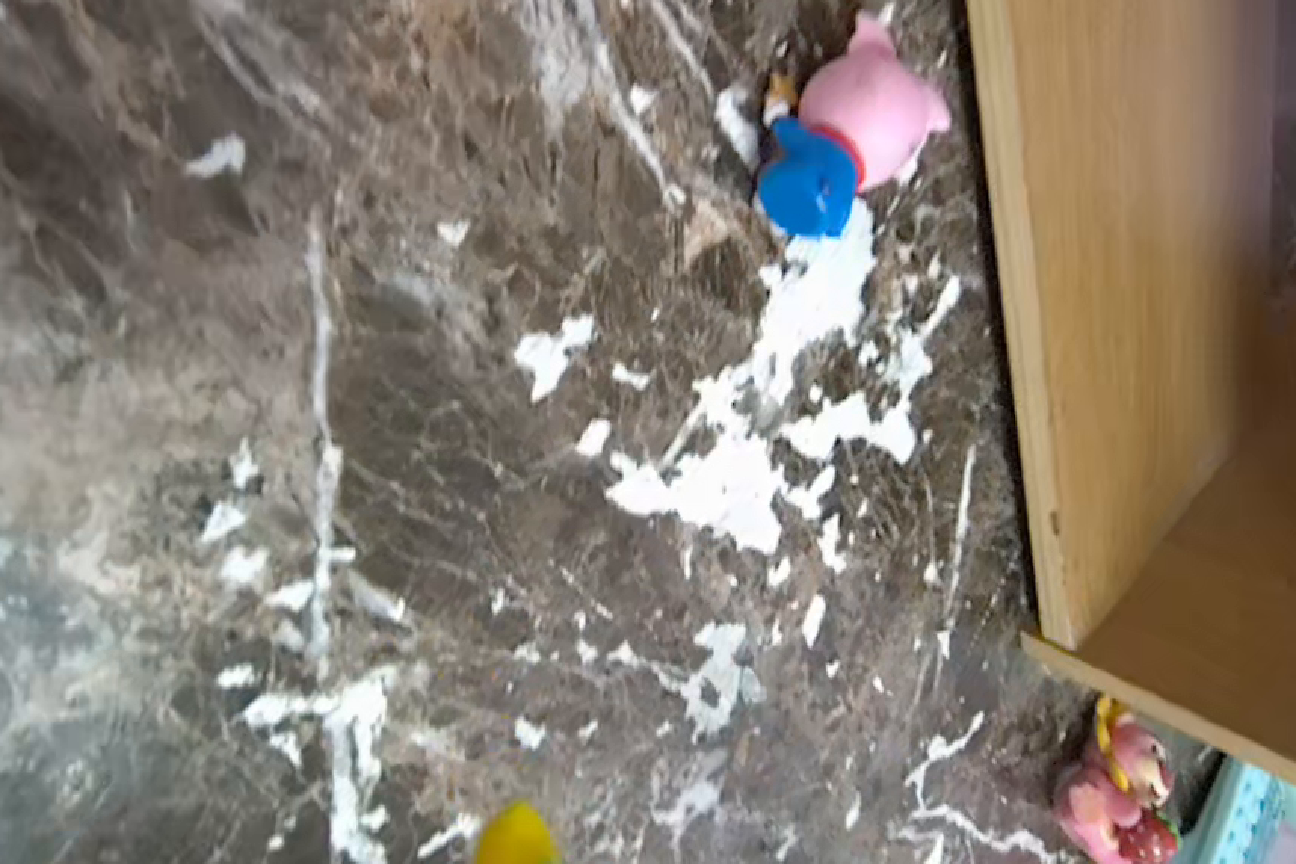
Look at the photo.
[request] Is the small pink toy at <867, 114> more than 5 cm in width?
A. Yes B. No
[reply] B
